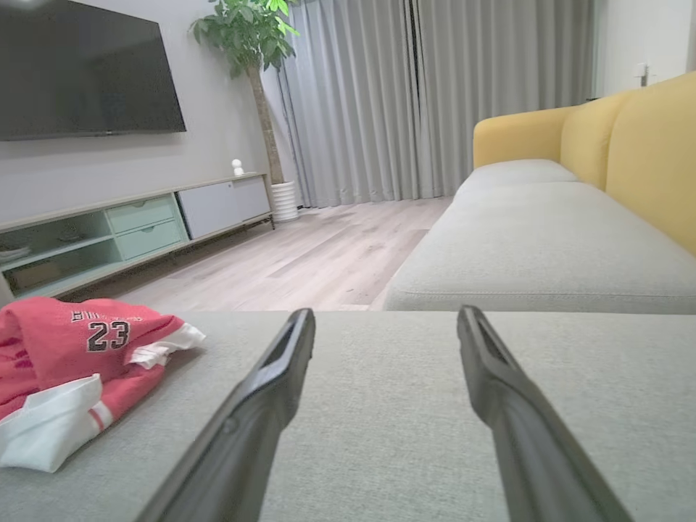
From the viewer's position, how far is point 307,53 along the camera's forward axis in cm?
370.9

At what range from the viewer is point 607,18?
2343 millimetres

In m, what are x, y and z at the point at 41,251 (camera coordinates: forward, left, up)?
(1.851, 1.491, 0.041)

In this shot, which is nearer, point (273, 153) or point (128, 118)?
point (128, 118)

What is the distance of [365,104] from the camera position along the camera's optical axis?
3.648 metres

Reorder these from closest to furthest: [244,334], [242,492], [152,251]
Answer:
[242,492], [244,334], [152,251]

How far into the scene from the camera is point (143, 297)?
1.965 metres

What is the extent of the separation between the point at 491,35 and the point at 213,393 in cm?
364.3

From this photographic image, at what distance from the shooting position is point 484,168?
2287 millimetres

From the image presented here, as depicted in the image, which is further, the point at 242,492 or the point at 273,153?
the point at 273,153

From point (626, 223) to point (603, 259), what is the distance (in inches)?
10.76

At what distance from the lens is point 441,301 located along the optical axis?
0.626 meters

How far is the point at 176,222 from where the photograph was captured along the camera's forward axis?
2358 mm

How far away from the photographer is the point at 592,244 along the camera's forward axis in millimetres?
635

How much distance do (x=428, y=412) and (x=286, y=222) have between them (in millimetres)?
3330

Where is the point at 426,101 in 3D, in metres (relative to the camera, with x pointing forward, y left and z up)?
(3.414, -0.742, 1.494)

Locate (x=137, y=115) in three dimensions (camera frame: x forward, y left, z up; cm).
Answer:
(243.1, 132.2, 91.2)

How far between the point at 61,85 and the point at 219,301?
4.845 feet

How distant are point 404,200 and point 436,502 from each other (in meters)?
3.566

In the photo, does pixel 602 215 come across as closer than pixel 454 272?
No

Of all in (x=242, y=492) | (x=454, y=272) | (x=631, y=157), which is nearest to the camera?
(x=242, y=492)

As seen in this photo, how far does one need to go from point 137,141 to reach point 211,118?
2.449ft

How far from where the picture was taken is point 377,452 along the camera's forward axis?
246 millimetres
